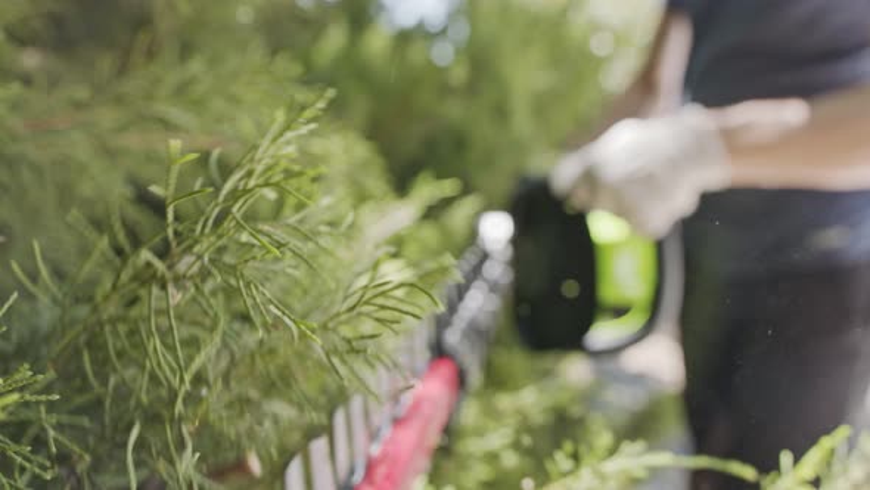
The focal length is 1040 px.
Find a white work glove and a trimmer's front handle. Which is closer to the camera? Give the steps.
White work glove: at (646, 170), depth: about 73.8 cm
Trimmer's front handle: at (572, 276), depth: about 82.4 cm
Depths: 73.8 < 82.4
Closer: white work glove
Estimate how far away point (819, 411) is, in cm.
59.4
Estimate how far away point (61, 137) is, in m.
0.620
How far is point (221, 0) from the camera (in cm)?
79.9
